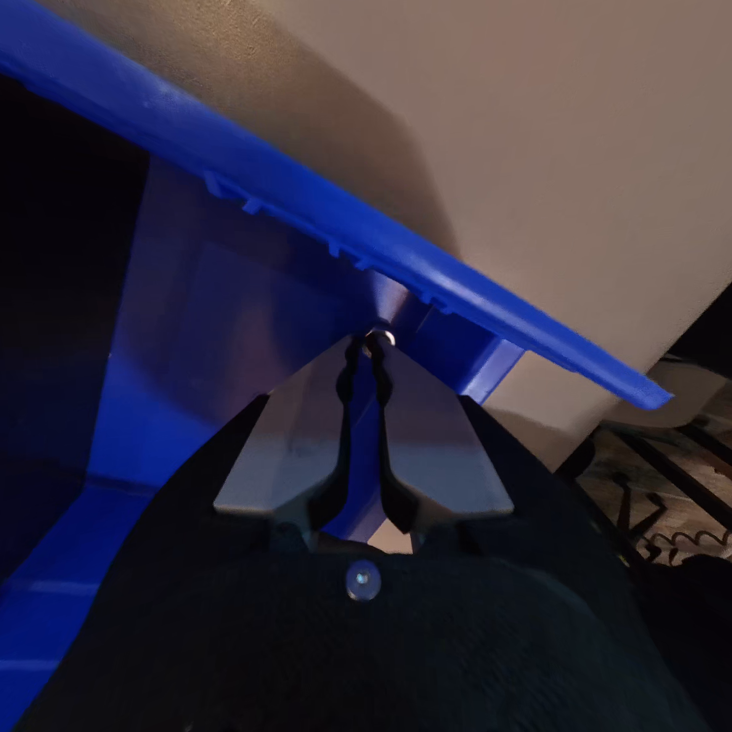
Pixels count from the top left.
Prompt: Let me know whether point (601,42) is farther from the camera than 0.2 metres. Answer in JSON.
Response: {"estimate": false}

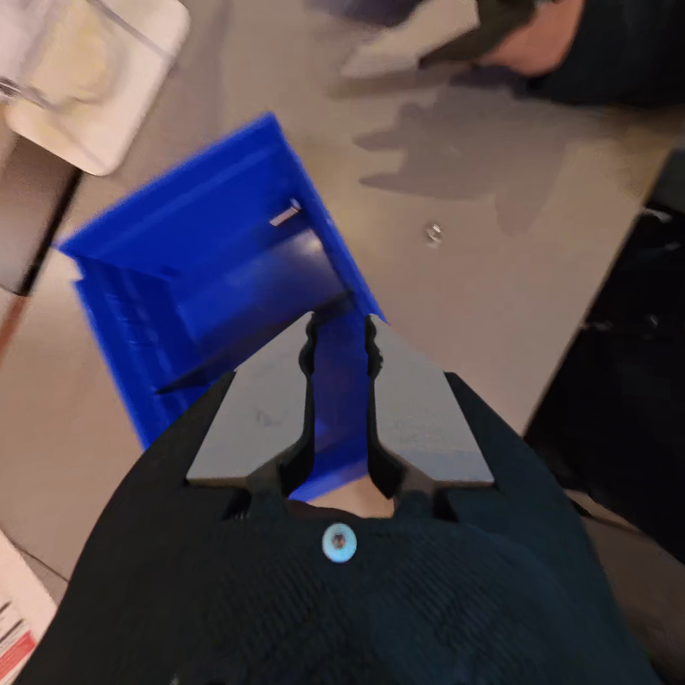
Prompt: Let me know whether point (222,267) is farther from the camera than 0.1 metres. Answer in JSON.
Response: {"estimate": true}

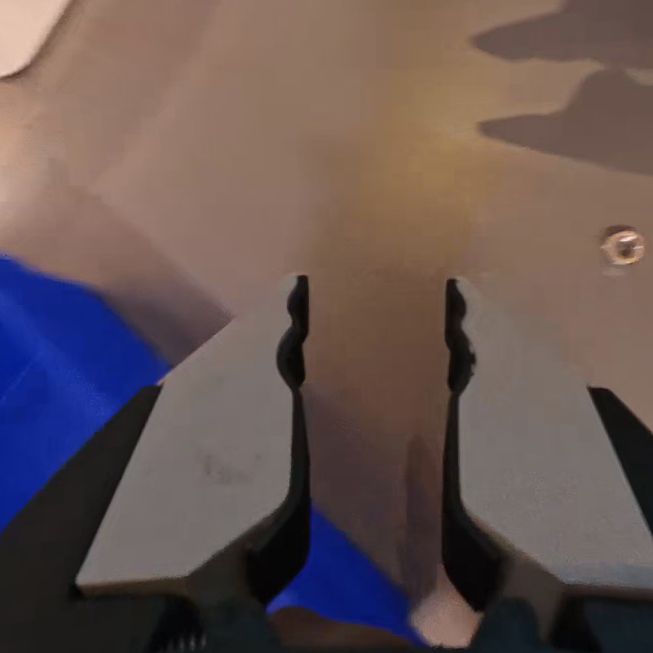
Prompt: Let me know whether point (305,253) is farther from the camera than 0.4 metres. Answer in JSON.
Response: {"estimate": false}

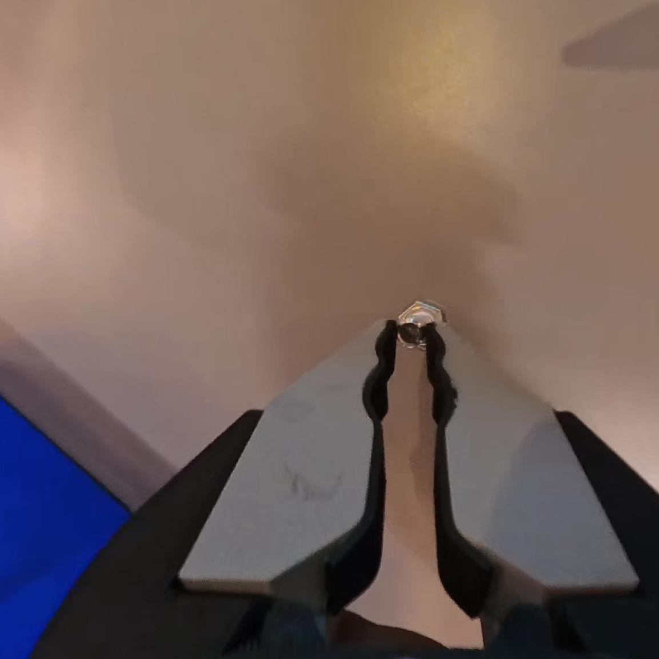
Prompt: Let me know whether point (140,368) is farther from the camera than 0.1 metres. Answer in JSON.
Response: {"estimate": true}

